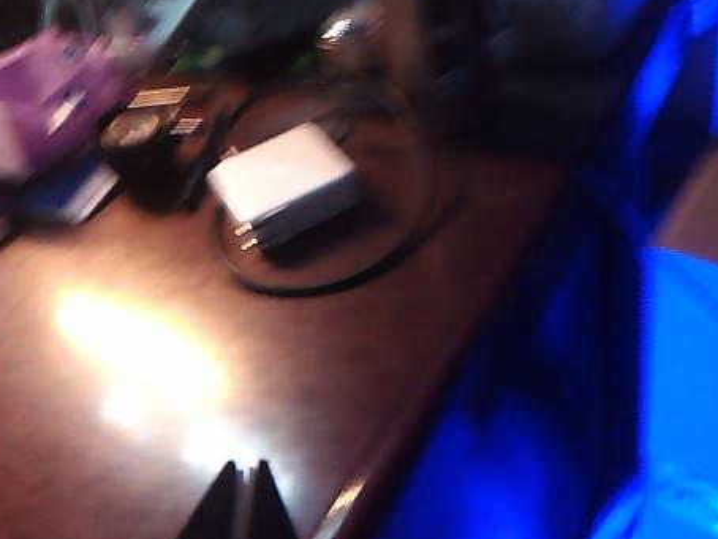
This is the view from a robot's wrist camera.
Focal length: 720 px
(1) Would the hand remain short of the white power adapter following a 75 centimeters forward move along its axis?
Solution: No.
